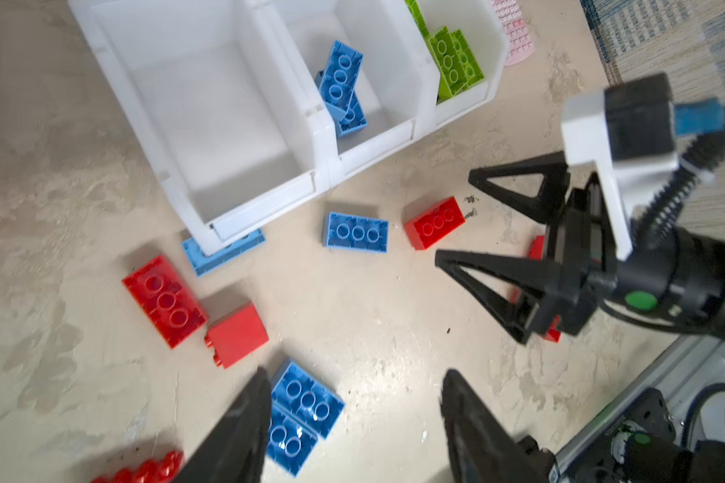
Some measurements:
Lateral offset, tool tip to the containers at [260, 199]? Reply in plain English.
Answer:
Just about 7.7 centimetres left.
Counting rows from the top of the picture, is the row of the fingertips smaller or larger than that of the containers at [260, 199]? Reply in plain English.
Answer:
The row number is larger for the fingertips.
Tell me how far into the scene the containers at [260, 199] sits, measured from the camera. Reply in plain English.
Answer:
That's 26.1 centimetres.
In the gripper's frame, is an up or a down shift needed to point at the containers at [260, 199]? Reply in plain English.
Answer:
Move the gripper down.
